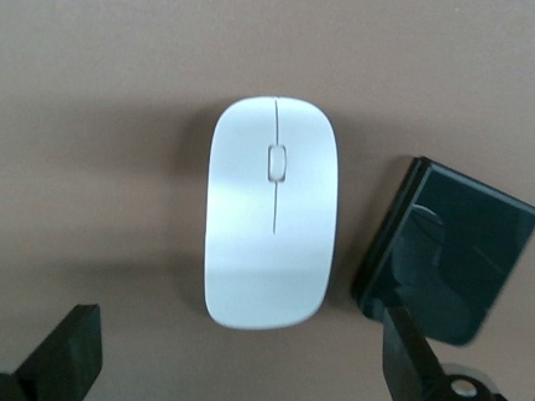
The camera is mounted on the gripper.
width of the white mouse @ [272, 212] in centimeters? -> 5.9 cm.
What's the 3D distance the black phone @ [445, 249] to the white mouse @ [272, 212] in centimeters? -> 9.5 cm.
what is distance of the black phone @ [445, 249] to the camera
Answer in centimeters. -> 24.2 cm.
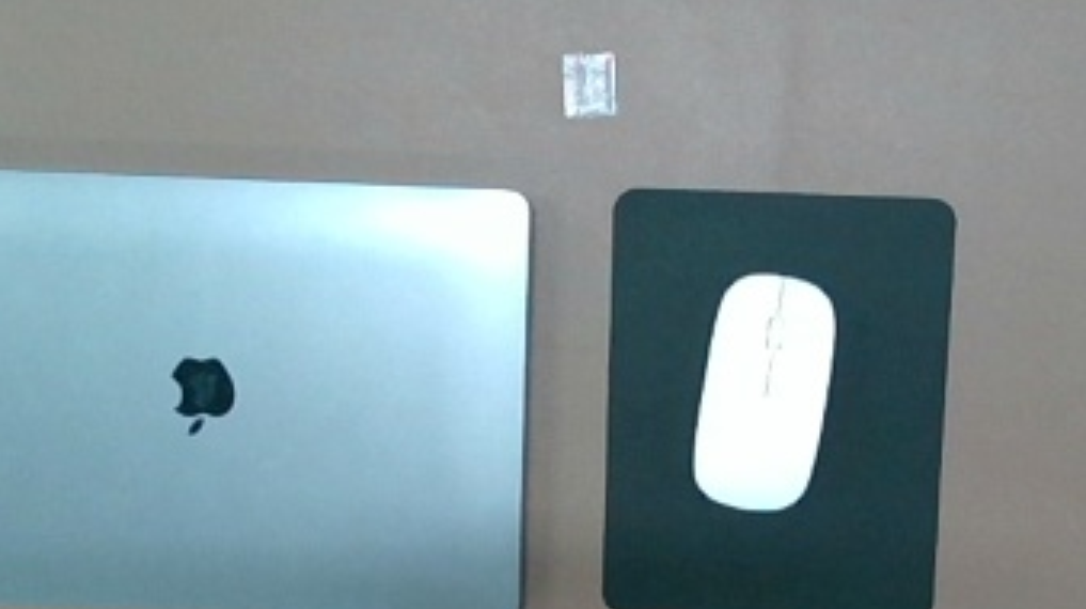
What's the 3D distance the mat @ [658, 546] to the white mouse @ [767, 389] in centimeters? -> 9.4 cm.
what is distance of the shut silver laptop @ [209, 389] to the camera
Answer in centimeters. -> 59.5 cm.
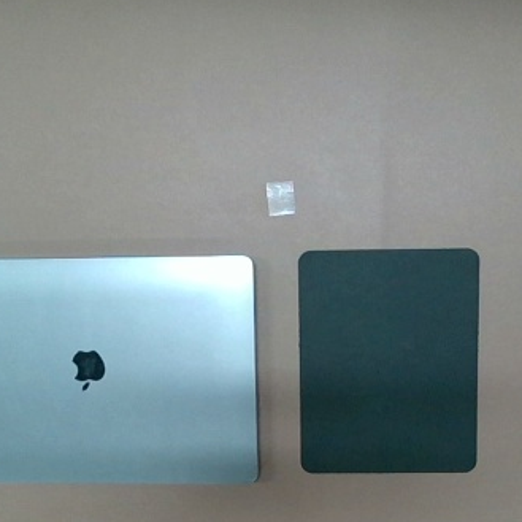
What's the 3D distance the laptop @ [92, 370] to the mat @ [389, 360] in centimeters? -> 27.4 cm.
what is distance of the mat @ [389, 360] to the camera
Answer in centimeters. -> 56.6 cm.
